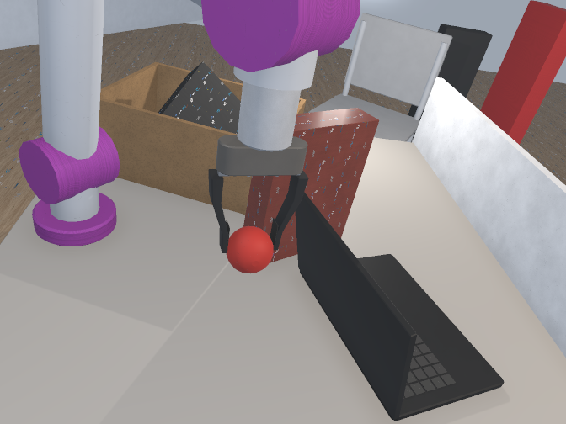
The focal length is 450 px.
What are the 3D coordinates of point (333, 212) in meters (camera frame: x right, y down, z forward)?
(0.097, 0.001, 0.856)

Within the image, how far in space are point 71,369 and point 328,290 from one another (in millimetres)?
378

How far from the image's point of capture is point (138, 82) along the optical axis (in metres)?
1.05

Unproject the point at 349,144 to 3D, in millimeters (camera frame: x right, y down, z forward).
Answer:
(114, -116, 770)

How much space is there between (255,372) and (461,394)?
0.971ft

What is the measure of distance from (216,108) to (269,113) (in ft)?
1.95

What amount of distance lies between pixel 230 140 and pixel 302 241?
29.9 cm

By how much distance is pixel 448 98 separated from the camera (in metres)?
1.26

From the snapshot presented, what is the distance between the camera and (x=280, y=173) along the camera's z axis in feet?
1.68

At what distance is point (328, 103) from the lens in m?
2.15

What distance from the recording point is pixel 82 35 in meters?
0.59

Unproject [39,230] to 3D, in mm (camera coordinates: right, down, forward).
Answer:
(-420, 31, 754)

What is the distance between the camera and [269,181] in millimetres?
713

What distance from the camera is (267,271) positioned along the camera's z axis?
2.649ft

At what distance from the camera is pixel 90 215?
0.78 m

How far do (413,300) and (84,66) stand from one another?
64.9 centimetres

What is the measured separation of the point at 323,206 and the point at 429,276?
25.8 cm

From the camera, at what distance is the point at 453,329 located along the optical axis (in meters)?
0.76
